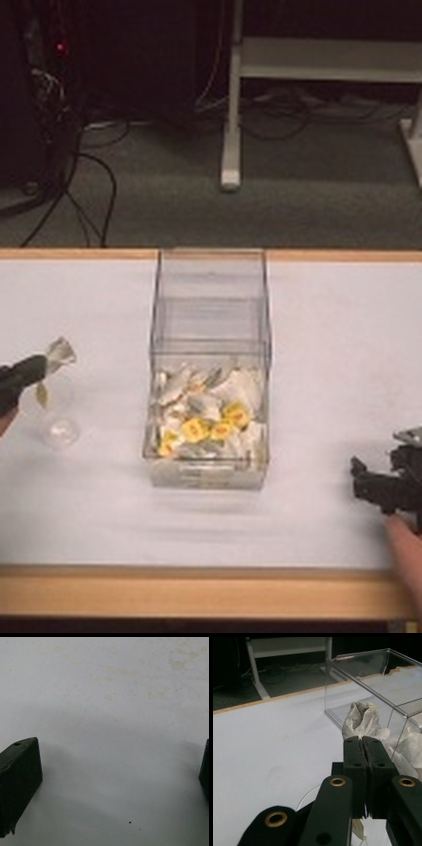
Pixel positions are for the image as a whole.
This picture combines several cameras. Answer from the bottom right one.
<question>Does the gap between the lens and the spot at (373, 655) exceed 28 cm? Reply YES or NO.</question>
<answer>YES</answer>
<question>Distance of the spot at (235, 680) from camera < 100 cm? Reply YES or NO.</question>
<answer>NO</answer>
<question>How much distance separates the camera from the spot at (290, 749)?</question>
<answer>31.9 cm</answer>
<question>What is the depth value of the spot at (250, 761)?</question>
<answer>30.3 cm</answer>
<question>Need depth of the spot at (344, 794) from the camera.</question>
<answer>6.3 cm</answer>
